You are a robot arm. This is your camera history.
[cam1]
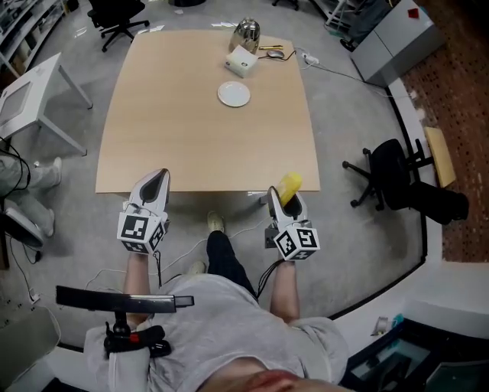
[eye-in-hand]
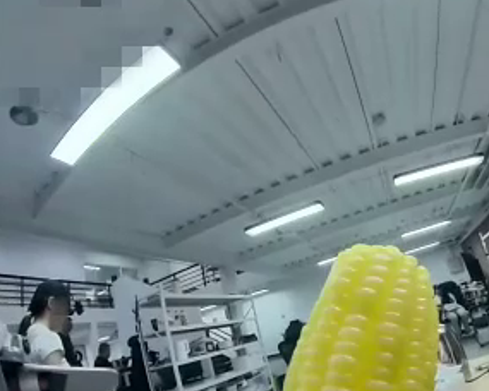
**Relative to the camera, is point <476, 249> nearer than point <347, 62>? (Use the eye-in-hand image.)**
No

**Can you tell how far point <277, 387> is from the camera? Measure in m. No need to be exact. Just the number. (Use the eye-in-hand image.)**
3.8

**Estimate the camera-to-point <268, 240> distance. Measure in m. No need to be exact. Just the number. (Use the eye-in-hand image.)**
5.1

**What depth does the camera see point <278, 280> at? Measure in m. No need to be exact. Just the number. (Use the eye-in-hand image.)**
5.6

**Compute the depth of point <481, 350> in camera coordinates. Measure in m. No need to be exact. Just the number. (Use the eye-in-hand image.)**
1.9

